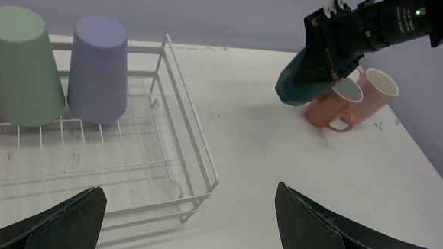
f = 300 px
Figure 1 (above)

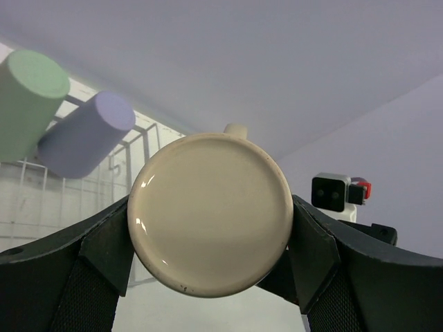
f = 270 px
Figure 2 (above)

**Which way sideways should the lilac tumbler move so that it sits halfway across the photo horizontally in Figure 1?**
right

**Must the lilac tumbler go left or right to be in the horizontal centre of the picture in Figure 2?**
right

